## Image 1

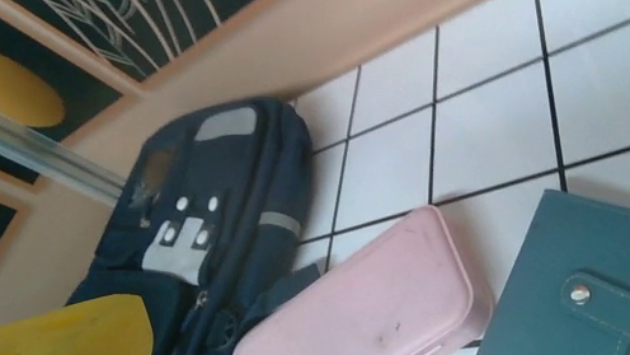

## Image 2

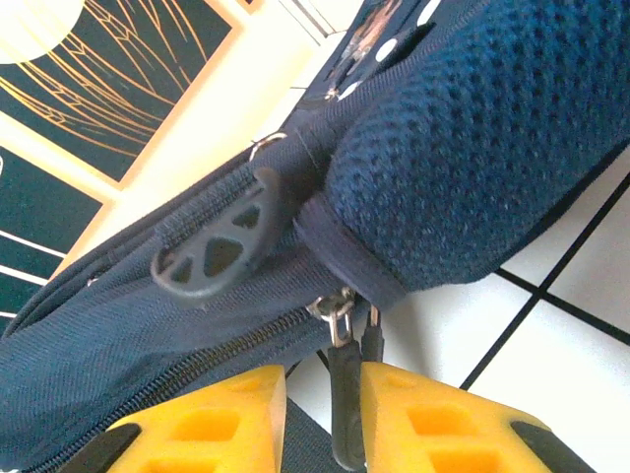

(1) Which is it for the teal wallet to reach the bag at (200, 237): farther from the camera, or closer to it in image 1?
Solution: farther
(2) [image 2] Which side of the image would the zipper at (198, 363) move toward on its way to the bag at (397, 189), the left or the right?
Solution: right
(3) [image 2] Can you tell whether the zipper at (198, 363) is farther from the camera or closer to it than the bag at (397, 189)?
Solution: farther
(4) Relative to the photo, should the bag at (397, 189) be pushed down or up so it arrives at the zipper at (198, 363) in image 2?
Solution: down
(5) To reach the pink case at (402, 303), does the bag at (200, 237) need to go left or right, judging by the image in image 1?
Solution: right
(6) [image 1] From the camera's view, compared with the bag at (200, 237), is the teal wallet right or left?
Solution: right
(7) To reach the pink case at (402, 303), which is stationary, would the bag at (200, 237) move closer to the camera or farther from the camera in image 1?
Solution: closer
